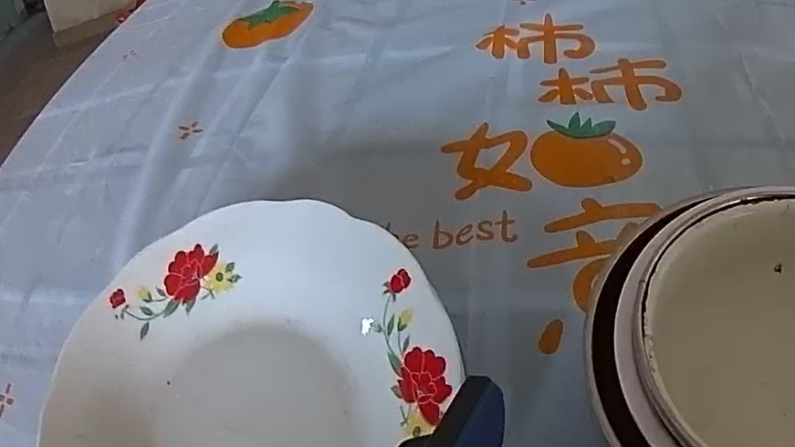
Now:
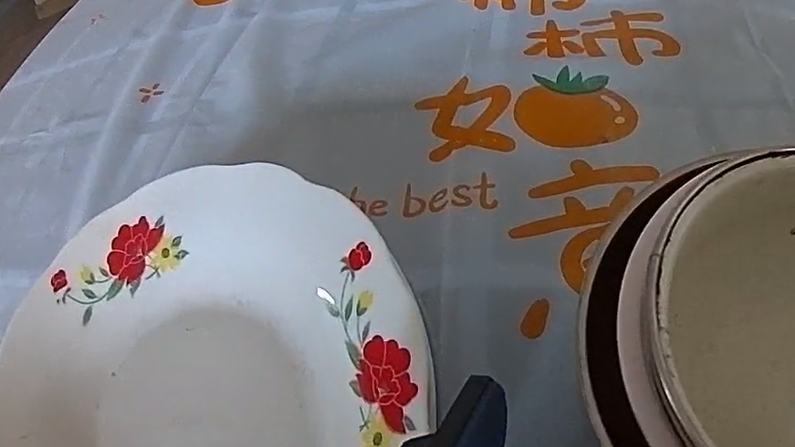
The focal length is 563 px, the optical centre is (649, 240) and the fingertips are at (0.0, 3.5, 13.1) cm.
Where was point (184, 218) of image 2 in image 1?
[237, 246]
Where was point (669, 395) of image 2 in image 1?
[658, 402]
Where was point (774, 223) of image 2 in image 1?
[753, 259]
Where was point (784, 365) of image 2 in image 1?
[773, 381]
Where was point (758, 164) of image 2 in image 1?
[732, 211]
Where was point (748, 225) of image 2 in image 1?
[729, 260]
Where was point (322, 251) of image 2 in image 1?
[365, 277]
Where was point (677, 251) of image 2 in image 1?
[662, 282]
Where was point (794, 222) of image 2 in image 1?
[774, 259]
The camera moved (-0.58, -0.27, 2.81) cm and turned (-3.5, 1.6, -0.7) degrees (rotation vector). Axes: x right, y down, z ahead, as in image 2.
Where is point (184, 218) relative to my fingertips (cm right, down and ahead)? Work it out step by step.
In image 1: (237, 246)
Lens distortion: too large to triangulate
Depth by eye ≈ 14.8 cm
Right of the camera ≈ -16.4 cm
Down from the camera ≈ -0.8 cm
From the fingertips = (right, down, depth) - fingertips = (-16.4, -0.8, 14.8) - (0.0, 3.5, 13.1) = (-16.4, -4.3, 1.7) cm
Is that point where the fingertips would close? no
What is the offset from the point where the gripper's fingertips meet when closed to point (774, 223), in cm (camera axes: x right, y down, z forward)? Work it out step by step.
In image 1: (753, 259)
Lens distortion: small
Without the rotation = (753, 259) rotated by (3.5, -1.6, 0.7) degrees = (737, 226)
Shift in x = 737 - 774 = -37 px
Pixels from centre = 737 - 649 = 88 px
Depth = (focal length · move right - pixels from centre · move ahead) / shift = (563 · (-0.58) - 88 · 2.81) / (-37) = (-326.54 - 247.28) / (-37) = -573.82 / (-37) = 15.5 cm
Right of the camera = (x - centre x) · depth / focal length = (774 - 649) · 15.5 / 563 = 3.4 cm
Down from the camera = (y - centre y) · depth / focal length = (223 - 240) · 15.5 / 563 = -0.5 cm
From the fingertips = (right, down, depth) - fingertips = (3.4, -0.5, 15.5) - (0.0, 3.5, 13.1) = (3.4, -4.0, 2.4) cm
Is that point where the fingertips would close? no
